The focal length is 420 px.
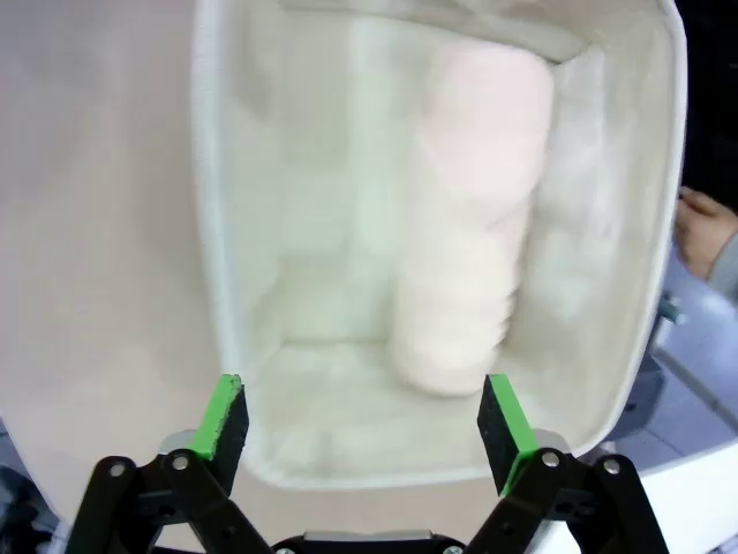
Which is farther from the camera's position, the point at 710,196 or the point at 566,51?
the point at 710,196

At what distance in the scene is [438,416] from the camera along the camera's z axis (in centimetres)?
25.1

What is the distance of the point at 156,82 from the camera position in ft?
0.750

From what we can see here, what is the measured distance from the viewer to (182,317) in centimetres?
29.6

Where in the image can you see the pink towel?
(467, 219)

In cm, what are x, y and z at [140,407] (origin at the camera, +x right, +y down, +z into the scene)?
(-20.4, 10.9, 32.3)

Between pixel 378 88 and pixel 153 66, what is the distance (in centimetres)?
15.1

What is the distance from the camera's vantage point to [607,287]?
0.753 ft

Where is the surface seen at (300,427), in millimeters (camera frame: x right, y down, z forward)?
(-40, 82, 231)

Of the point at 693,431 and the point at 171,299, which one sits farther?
the point at 693,431

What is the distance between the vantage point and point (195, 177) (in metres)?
0.258

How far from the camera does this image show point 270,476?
198mm

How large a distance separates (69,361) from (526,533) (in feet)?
1.228

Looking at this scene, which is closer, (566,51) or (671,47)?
(671,47)

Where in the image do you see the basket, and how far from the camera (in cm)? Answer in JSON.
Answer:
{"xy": [219, 231], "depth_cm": 15.6}

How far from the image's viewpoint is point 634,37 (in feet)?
0.543

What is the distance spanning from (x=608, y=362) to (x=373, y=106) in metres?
0.217

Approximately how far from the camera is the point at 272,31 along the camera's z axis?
21.9 centimetres

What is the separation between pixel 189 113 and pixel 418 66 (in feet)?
0.497
